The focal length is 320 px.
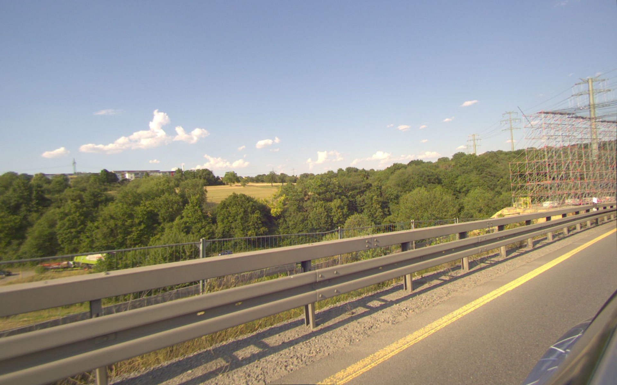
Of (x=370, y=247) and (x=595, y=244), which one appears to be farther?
(x=370, y=247)

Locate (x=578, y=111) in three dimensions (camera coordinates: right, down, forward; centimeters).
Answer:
(5061, -1382, 5896)

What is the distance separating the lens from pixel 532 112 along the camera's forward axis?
56.5 m

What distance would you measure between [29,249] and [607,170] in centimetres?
13039

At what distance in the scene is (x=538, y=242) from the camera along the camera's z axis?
9.18 meters

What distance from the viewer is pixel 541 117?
53332 millimetres

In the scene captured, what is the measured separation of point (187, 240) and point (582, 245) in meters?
42.5

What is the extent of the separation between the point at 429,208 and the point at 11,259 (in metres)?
97.4

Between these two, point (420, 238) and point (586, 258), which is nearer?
point (586, 258)

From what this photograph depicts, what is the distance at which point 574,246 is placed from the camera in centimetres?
835

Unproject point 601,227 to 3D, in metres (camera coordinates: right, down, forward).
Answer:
(11.71, 1.47, 12.59)

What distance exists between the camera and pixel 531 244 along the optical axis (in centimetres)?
875

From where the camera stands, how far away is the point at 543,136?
2342 inches

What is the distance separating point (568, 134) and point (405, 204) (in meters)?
31.4

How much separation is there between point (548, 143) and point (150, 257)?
65.3 m

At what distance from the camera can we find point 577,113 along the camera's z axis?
59.2 m

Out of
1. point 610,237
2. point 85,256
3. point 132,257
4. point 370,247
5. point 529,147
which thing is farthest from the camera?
point 85,256

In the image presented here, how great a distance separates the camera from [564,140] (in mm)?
56834

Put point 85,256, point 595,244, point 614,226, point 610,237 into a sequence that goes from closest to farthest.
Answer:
point 595,244 → point 610,237 → point 614,226 → point 85,256

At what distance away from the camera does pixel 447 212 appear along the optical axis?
5722cm

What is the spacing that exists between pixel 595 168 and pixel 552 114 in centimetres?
1335

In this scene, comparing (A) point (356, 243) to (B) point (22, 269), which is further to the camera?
(B) point (22, 269)

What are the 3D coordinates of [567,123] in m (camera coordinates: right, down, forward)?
(48.03, -11.49, 58.28)
